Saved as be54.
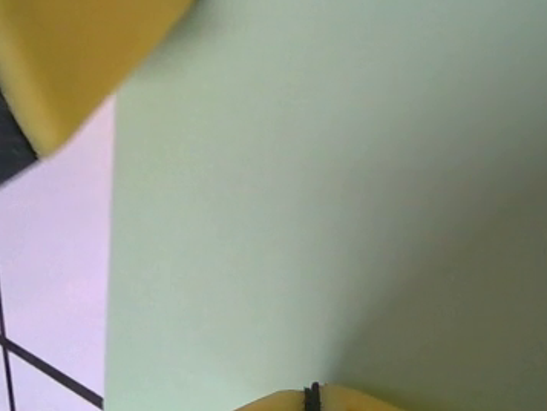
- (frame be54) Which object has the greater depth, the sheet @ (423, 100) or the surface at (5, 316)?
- the surface at (5, 316)
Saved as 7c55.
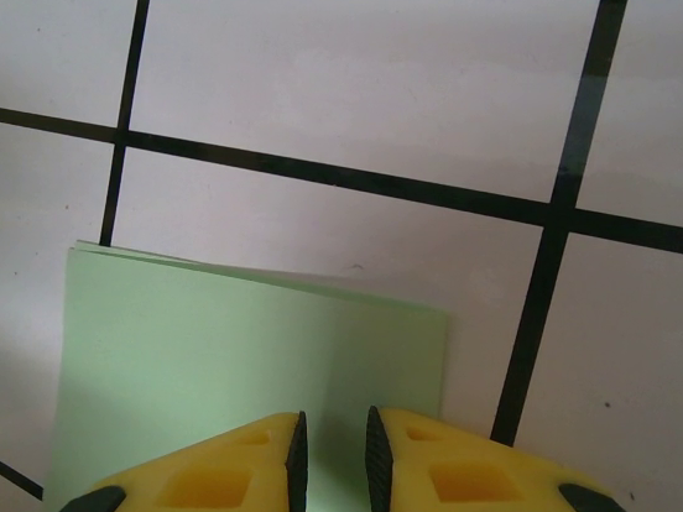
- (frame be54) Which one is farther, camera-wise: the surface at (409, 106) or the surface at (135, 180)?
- the surface at (135, 180)
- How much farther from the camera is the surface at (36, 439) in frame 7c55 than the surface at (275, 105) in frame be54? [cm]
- 3.3 centimeters
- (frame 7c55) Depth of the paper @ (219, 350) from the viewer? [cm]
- 10.8 centimeters
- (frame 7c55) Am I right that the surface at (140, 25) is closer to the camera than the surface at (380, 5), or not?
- no
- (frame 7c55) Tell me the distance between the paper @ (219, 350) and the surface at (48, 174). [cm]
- 7.0 centimeters
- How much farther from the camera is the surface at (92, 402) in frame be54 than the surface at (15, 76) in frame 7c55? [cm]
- 2.9 centimeters
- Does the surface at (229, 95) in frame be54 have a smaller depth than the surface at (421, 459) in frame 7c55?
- no
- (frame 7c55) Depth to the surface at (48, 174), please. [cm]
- 12.8 centimeters
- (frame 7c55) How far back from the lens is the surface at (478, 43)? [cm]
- 8.6 centimeters
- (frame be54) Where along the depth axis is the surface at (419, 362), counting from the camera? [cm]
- 9.0 centimeters
